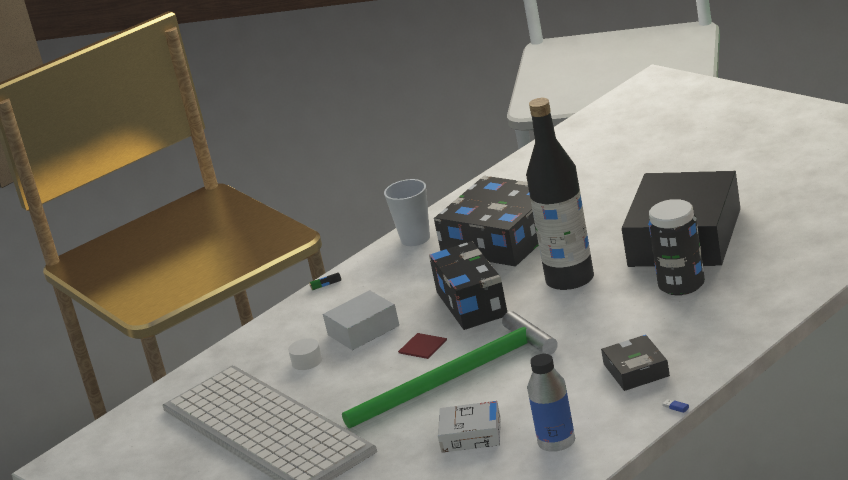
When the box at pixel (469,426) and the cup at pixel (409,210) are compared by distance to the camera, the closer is the box.
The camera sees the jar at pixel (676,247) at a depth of 10 ft.
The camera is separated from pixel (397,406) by 9 ft.
